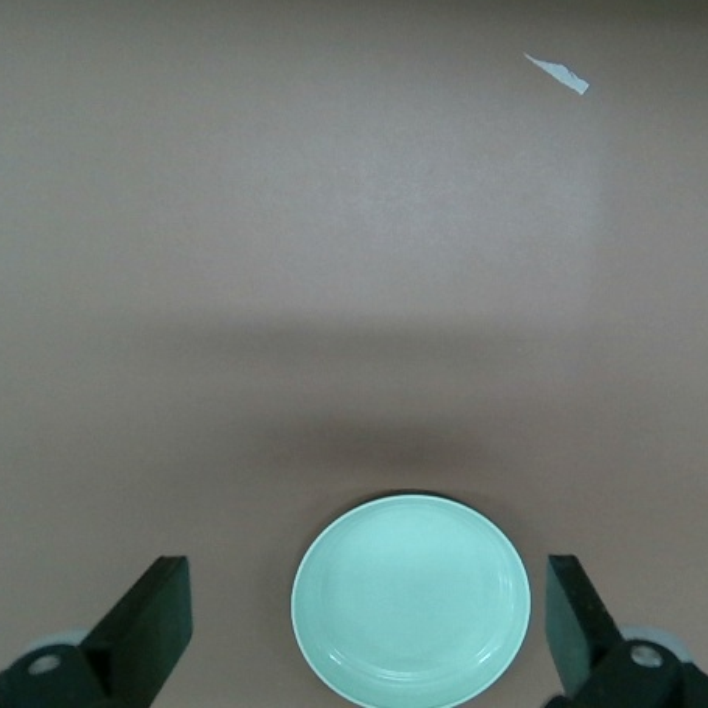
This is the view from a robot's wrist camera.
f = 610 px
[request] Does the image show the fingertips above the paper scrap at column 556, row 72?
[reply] No.
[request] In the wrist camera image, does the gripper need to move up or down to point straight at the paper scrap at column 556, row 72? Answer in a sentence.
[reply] Nudge it up.
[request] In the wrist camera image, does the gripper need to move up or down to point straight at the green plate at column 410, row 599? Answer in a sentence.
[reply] Nudge it down.
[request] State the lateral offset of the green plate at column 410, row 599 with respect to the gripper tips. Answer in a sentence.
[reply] That's 1.2 centimeters right.
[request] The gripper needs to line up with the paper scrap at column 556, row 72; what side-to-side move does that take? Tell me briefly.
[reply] 12.5 centimeters right.
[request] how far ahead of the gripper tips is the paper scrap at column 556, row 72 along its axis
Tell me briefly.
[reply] 32.3 centimeters ahead.
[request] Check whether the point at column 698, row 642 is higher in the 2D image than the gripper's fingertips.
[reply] No.
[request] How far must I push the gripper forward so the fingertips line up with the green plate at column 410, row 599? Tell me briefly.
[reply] Looks like 33.8 centimeters.
